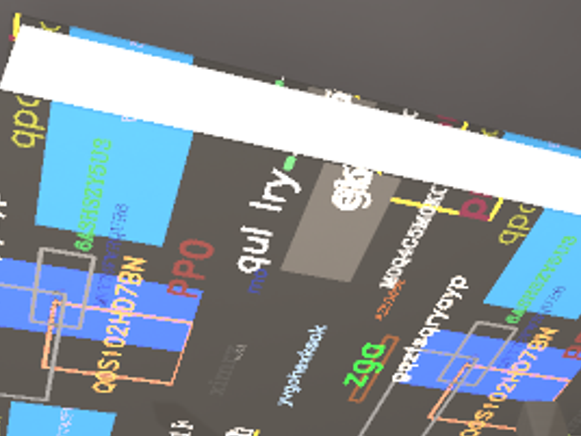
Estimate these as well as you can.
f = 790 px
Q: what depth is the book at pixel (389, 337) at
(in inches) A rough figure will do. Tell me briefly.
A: Looks like 7 in.
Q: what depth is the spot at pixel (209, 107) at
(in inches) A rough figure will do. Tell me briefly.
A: Looks like 6 in.
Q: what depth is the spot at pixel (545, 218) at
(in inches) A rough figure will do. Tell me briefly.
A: Looks like 6 in.
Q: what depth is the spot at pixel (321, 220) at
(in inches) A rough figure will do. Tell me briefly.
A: Looks like 6 in.
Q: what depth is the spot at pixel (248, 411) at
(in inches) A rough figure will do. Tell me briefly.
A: Looks like 7 in.
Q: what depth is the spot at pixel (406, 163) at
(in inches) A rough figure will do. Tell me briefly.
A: Looks like 6 in.
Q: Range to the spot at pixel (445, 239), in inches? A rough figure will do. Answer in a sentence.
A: It's roughly 6 in from the lens.
